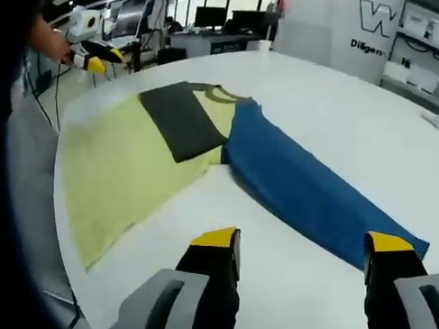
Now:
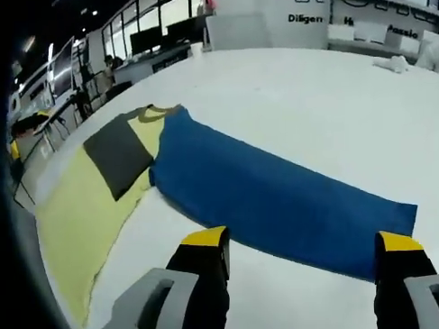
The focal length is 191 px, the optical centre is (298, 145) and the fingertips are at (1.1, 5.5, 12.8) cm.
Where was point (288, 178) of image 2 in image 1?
[346, 196]
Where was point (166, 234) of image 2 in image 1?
[227, 210]
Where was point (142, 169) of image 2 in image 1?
[214, 146]
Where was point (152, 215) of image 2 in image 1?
[218, 189]
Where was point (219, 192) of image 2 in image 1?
[289, 189]
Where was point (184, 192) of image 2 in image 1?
[257, 179]
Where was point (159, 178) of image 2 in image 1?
[231, 158]
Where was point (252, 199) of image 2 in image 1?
[316, 203]
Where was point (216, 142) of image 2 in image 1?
[288, 147]
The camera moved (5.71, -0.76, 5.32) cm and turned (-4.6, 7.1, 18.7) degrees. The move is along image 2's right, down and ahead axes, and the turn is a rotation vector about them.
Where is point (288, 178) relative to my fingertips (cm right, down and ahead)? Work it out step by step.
Same point in image 1: (346, 196)
Lens distortion: small
Without the rotation = (346, 196) rotated by (4.6, -7.1, -18.7) degrees = (332, 166)
Disparity in x = 332 - 288 = 44 px
Pixels from centre = 332 - 298 = 34 px
Depth = (focal length · move right - pixels from centre · move ahead) / disparity = (191 · 5.71 - 34 · 5.32) / 44 = (1090.61 - 180.88) / 44 = 909.73 / 44 = 20.7 cm
Right of the camera = (x - centre x) · depth / focal length = (288 - 298) · 20.7 / 191 = -1.1 cm
Down from the camera = (y - centre y) · depth / focal length = (178 - 145) · 20.7 / 191 = 3.6 cm
From the fingertips = (right, down, depth) - fingertips = (-1.1, 3.6, 20.7) - (1.1, 5.5, 12.8) = (-2.2, -1.9, 7.9) cm
Is that point where the fingertips would close? no
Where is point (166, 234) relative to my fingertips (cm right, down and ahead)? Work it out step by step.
Same point in image 1: (227, 210)
Lens distortion: too large to triangulate
Estimated depth ≈ 14.0 cm
Right of the camera ≈ -13.0 cm
Down from the camera ≈ 8.8 cm
From the fingertips = (right, down, depth) - fingertips = (-13.0, 8.8, 14.0) - (1.1, 5.5, 12.8) = (-14.1, 3.3, 1.2) cm
Is that point where the fingertips would close? no
